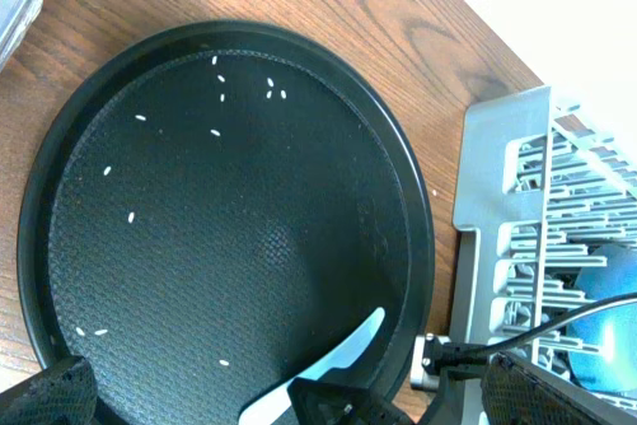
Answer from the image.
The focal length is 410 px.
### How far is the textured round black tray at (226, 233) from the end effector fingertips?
Around 232mm to the textured round black tray at (226, 233).

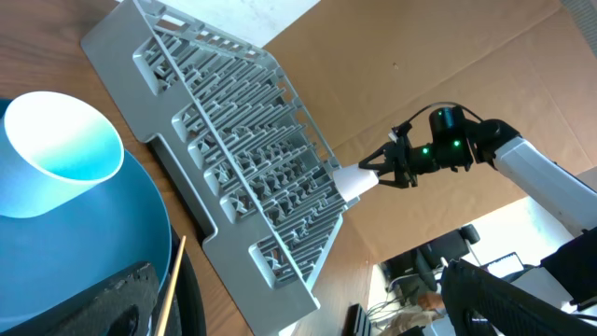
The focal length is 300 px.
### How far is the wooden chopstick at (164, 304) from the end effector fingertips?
Around 256mm to the wooden chopstick at (164, 304).

